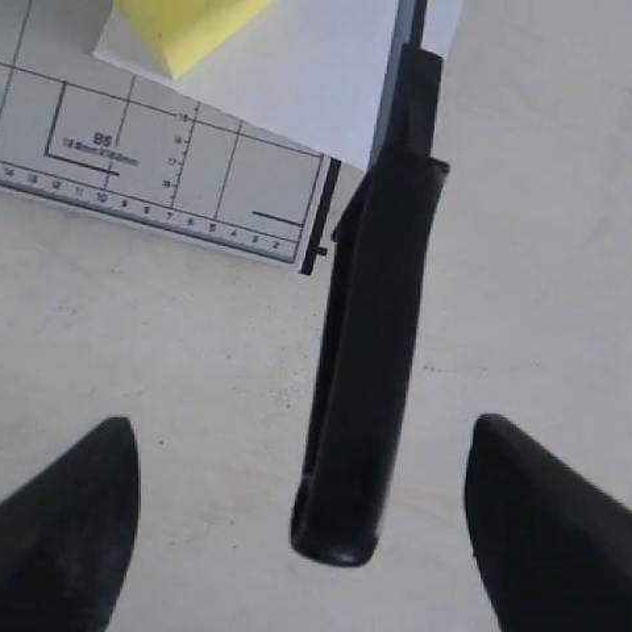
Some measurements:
Along its own axes, the gripper should go toward the handle near <369, 356> by 1.0cm right and 2.7cm up.
